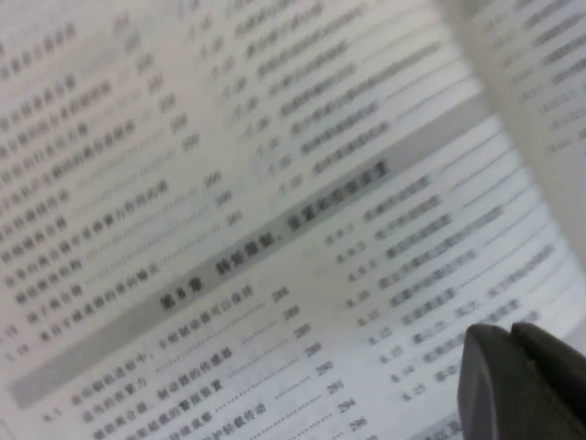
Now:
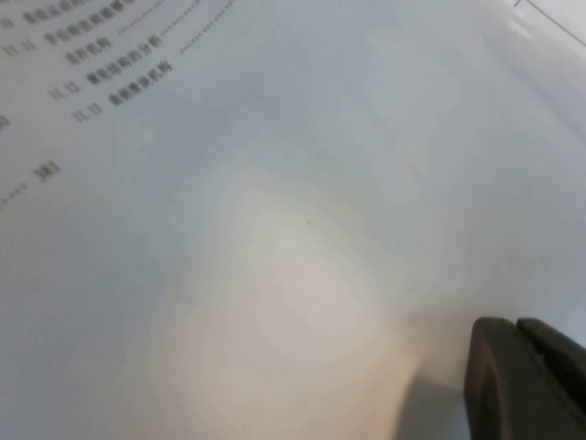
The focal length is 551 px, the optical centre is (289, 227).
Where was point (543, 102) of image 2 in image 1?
out of view
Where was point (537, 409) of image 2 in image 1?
on the gripper
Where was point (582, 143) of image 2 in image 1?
out of view
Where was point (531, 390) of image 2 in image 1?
on the gripper
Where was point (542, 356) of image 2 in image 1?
on the gripper
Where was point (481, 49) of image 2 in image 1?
out of view
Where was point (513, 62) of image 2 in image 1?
out of view
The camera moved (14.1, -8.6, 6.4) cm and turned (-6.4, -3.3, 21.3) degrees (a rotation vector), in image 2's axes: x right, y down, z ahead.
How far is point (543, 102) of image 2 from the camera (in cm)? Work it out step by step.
Match in image 1: out of view, so can't triangulate
Estimated depth ~ 13.9 cm
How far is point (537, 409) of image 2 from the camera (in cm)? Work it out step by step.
Match in image 1: it moves with the camera, so can't triangulate
Estimated depth ~ 7.9 cm
